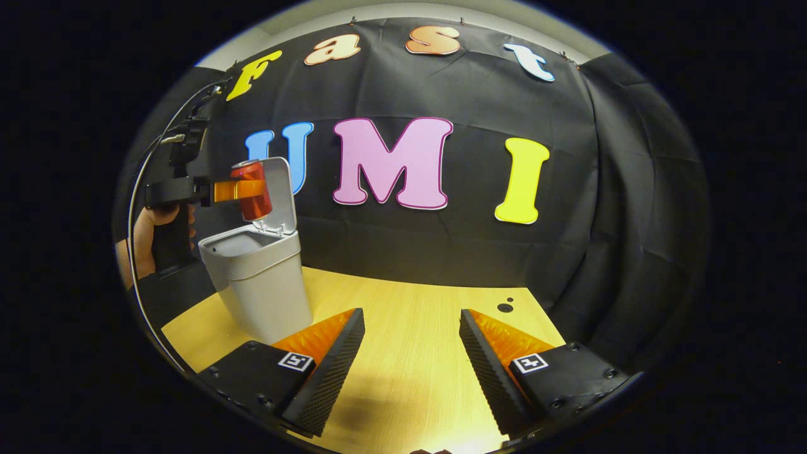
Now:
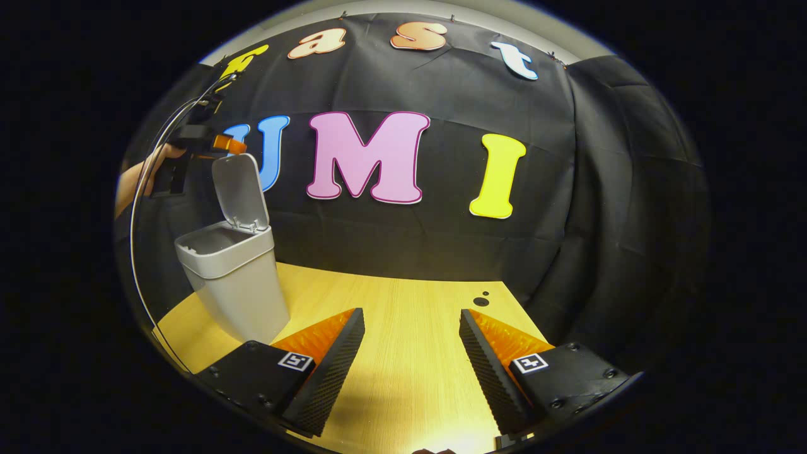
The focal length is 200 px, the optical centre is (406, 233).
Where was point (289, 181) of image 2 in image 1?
[315, 186]
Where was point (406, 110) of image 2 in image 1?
[429, 115]
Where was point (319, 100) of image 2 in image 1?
[342, 106]
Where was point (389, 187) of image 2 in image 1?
[415, 193]
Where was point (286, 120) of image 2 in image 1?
[310, 126]
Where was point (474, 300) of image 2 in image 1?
[498, 306]
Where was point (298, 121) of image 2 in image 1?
[322, 127]
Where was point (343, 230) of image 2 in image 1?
[369, 235]
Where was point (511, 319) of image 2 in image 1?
[532, 325]
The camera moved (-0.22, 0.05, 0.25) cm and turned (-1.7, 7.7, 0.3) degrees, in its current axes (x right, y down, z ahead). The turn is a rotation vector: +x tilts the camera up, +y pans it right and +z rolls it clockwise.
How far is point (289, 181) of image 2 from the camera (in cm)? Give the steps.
In image 1: (315, 186)
Lens distortion: too large to triangulate
Depth: about 52.1 cm
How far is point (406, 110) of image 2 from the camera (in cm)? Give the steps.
In image 1: (429, 115)
Lens distortion: too large to triangulate
Depth: about 46.8 cm
